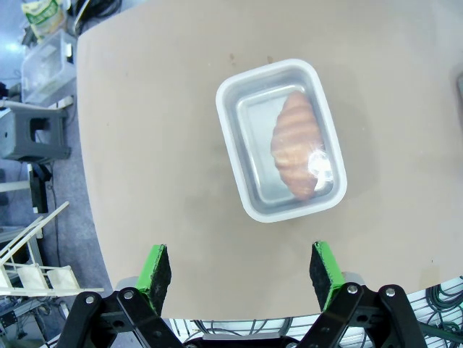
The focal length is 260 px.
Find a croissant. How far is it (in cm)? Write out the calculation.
Position in the image: (296, 138)
Endpoints: (289, 190), (304, 96)
Size in the image = √((304 − 289)² + (190 − 96)²) = 95 px
Actual size ≈ 12.9 cm
Depth = focal length × actual size ÷ size in the image = 260 × 12.9 ÷ 95 = 35.3 cm
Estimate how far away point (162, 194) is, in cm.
42.2
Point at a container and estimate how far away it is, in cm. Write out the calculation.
Position in the image: (251, 98)
Endpoints: (261, 67), (301, 215)
Size in the image = √((301 − 261)² + (215 − 67)²) = 153 px
Actual size ≈ 19.8 cm
Depth = focal length × actual size ÷ size in the image = 260 × 19.8 ÷ 153 = 33.6 cm
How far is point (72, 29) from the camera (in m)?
1.357
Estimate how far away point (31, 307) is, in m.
1.570
